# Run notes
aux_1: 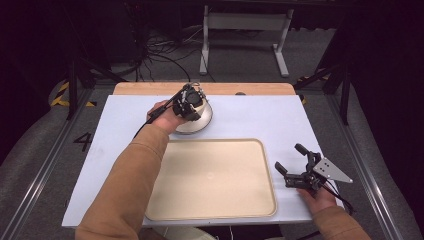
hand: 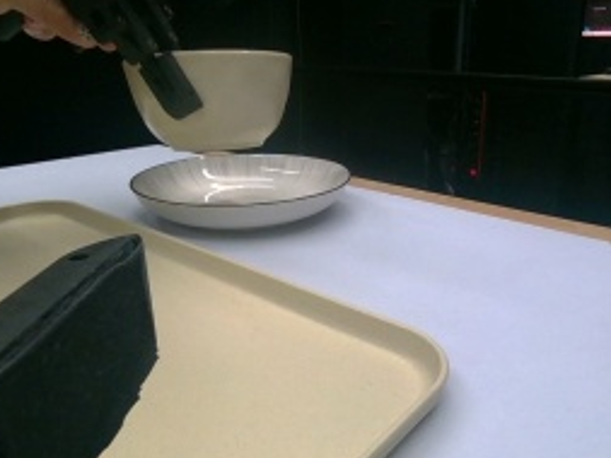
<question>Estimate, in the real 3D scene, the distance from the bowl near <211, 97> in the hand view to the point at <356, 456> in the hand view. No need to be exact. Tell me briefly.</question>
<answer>Somewhere around 25 cm.</answer>
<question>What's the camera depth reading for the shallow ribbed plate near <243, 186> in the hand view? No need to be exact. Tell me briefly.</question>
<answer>Somewhere near 51 cm.</answer>
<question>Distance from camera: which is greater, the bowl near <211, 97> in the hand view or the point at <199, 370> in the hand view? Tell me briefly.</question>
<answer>The bowl near <211, 97> in the hand view, I'd say.</answer>
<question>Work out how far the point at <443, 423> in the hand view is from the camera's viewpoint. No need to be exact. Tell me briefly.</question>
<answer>Somewhere near 20 cm.</answer>
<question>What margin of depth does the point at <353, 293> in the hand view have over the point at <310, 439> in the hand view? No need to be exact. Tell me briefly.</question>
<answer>Around 11 cm deeper.</answer>
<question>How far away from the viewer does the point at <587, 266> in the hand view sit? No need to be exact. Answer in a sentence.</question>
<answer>The depth is 33 cm.</answer>
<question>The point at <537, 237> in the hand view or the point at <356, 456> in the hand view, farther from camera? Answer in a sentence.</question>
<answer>The point at <537, 237> in the hand view is farther.</answer>
